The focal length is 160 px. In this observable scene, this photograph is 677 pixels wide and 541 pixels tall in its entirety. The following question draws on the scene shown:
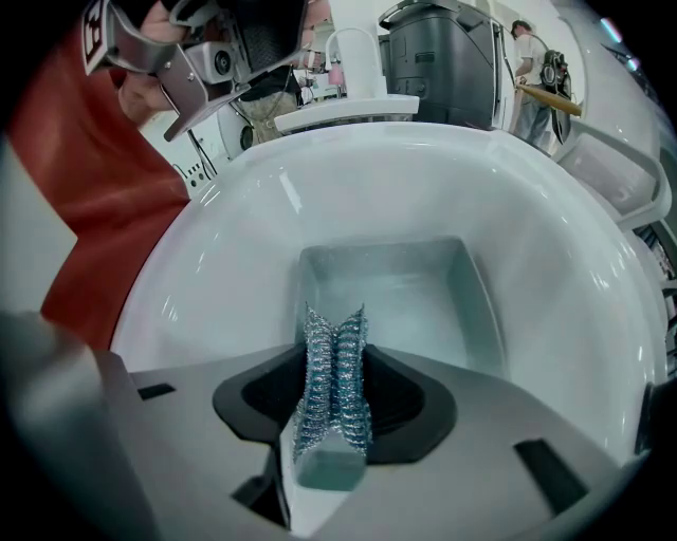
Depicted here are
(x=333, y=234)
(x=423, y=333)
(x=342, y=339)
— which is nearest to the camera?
(x=342, y=339)

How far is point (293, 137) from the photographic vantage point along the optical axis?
0.174 metres

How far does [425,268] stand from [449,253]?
0.028m

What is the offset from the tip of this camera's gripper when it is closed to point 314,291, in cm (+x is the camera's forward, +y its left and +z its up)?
(5.8, 1.9, 3.0)

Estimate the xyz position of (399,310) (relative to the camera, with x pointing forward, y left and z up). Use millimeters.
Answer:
(147, -58, -40)

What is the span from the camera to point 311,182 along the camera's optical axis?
0.499 ft

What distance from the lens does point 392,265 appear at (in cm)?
15.2

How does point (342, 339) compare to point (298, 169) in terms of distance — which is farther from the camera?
point (298, 169)

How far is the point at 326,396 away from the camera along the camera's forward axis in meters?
0.072

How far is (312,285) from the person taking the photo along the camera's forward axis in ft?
0.525

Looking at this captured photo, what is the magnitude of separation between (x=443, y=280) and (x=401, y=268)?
0.049 m

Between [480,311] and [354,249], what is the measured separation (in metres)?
0.125

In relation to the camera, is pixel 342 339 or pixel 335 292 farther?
pixel 335 292

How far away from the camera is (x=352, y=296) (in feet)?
0.526

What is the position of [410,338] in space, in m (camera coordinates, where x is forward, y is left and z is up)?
(0.133, -0.066, -0.064)

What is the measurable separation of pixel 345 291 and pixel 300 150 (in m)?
0.160

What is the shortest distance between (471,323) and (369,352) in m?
0.111

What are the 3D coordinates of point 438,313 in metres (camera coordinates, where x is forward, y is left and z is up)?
(0.138, -0.096, -0.043)

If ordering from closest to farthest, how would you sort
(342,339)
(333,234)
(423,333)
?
(342,339), (423,333), (333,234)

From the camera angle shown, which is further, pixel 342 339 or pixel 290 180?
pixel 290 180

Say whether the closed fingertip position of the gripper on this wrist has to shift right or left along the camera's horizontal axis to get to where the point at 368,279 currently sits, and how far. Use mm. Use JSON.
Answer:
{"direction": "right", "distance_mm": 37}

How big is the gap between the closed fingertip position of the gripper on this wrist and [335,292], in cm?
6.5

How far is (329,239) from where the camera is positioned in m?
0.178

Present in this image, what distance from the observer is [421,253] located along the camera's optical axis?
0.457 ft

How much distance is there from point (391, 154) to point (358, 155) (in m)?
0.034

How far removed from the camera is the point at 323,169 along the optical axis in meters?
0.145
